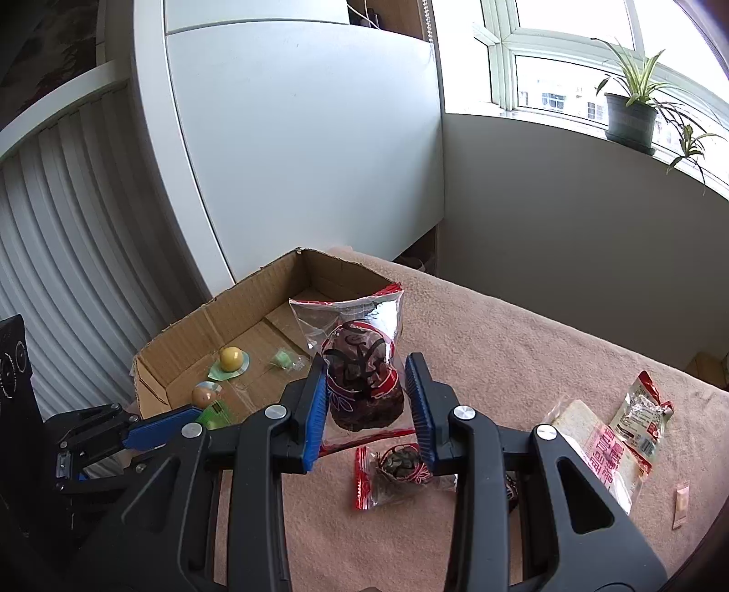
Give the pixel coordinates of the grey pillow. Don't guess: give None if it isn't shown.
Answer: None
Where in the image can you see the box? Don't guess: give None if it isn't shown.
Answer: (182,351)
